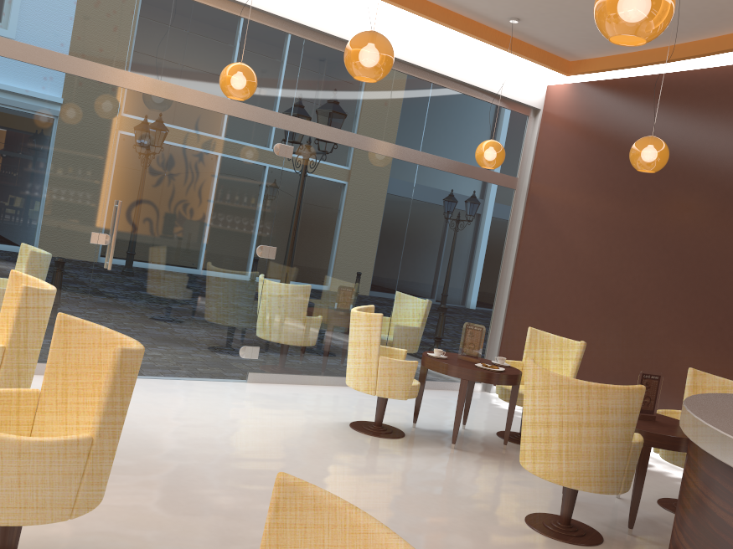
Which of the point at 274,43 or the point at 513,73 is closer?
the point at 274,43

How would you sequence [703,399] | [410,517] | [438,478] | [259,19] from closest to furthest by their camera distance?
[703,399], [410,517], [438,478], [259,19]

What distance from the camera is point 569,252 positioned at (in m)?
8.44

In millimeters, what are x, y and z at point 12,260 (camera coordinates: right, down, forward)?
(-2855, -111, 5916)

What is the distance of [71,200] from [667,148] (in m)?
4.84

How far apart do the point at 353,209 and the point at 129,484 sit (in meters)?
4.23

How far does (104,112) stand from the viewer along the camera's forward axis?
6.17 metres

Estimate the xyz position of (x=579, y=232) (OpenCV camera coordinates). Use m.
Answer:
(2.38, -0.47, 8.36)

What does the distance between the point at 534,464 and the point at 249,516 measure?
1.72 m

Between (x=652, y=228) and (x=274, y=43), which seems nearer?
(x=274, y=43)

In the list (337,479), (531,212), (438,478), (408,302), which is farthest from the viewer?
(531,212)

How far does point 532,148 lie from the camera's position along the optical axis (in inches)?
356

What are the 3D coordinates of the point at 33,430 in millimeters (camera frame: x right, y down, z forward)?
(-1444, 676, 3192)

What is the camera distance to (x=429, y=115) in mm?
8138

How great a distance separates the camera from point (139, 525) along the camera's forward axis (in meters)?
3.63

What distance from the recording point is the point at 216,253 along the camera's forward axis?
6.92 meters

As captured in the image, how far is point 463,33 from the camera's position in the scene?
25.1 feet

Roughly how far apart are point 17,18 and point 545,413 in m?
4.88

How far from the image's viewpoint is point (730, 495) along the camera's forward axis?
268cm

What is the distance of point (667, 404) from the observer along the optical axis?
7217 millimetres

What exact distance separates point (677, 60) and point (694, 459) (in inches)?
216

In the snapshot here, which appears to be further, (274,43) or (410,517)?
(274,43)

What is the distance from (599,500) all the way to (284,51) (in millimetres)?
4776
